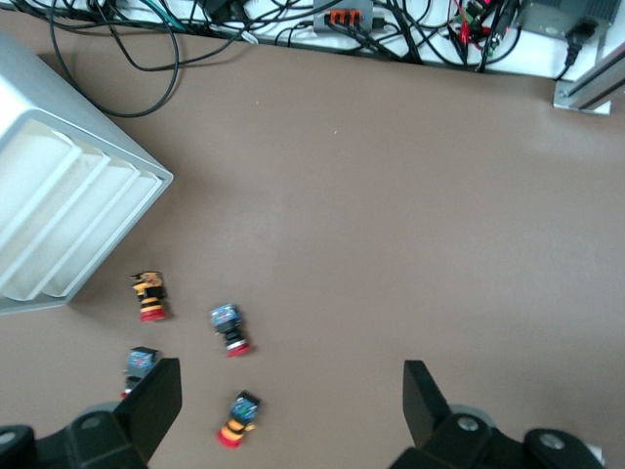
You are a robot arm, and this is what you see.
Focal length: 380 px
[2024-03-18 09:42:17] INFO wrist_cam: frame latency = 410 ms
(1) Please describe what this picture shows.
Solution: The picture shows a brownish surface viewed from above, with four small colourful objects, a light grey container with white ridges at the left, tangled cables along the top, and two black gripper fingers at the bottom.
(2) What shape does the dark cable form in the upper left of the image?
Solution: The cable forms a rounded loop.
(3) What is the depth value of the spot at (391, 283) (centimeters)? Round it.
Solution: 58 cm.
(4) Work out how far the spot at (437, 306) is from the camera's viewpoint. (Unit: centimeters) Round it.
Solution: 58 cm.
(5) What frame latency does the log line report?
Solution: 410 ms
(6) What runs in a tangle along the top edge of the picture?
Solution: It is a collection of electrical cables, most of them black.
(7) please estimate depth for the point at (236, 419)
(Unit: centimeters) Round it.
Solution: 56 cm.
